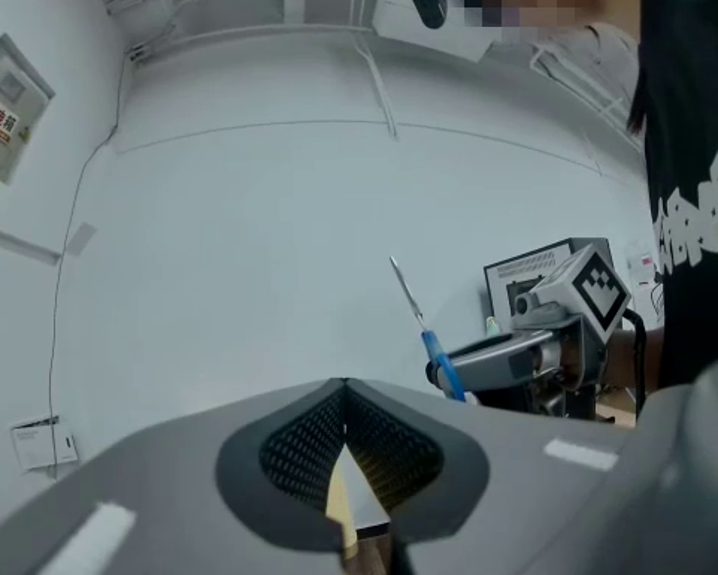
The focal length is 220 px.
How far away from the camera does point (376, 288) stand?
3.124 feet

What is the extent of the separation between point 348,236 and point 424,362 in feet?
2.09

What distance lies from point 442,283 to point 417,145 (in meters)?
0.78

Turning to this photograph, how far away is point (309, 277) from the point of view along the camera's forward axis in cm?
90.5

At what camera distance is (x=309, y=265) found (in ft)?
2.99

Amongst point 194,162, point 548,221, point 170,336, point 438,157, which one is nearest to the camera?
point 170,336

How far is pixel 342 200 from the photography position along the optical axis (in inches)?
38.48

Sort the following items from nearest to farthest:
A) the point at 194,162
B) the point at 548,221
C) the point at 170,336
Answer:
the point at 170,336 → the point at 194,162 → the point at 548,221

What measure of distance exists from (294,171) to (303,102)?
0.51m

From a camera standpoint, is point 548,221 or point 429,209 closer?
point 429,209

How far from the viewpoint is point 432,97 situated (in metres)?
1.21

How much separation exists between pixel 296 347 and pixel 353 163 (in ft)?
2.93

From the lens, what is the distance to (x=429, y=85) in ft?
4.04

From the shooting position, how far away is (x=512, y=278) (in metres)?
0.80

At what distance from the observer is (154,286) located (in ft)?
2.52

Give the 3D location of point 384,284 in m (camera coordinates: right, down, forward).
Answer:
(0.109, -0.012, 0.961)

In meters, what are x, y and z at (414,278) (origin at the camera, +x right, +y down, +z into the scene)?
(0.246, -0.038, 0.991)

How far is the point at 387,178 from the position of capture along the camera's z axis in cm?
103.8

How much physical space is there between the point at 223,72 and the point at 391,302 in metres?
1.81

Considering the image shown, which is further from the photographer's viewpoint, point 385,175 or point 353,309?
point 385,175

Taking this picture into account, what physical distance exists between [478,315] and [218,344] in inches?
45.70

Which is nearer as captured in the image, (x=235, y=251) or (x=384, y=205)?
(x=235, y=251)

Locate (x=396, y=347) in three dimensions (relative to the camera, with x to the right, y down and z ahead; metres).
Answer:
(0.157, 0.251, 0.935)
